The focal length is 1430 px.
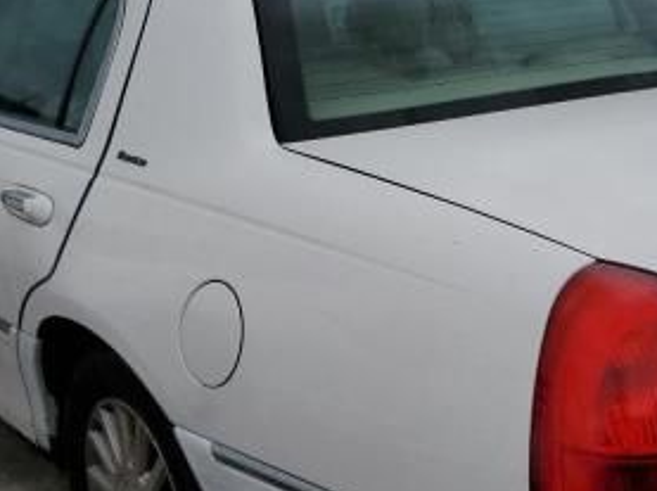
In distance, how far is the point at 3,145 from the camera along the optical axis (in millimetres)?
3337

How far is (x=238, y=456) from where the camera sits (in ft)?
7.87

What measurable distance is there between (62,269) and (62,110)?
16.9 inches

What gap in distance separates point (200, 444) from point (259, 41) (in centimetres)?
76

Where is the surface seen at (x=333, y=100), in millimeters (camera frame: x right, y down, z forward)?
(10, -262, 2617)

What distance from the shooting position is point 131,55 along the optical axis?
116 inches

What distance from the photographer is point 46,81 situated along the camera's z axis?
3.32 m

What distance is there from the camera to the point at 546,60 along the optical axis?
2.87m

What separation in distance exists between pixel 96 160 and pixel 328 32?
0.54 meters

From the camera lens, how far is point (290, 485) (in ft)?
7.51

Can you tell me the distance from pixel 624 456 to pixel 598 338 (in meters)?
0.16

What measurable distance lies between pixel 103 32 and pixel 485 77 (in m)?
0.87

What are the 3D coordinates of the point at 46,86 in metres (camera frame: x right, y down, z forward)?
(-0.63, -0.35, 3.31)

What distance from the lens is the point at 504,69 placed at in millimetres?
2802

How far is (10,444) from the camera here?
13.9 ft

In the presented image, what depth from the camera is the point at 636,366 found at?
1.86 metres

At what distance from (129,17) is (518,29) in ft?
2.62

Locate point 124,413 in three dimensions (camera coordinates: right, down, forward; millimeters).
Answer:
(-396, 330, 2851)
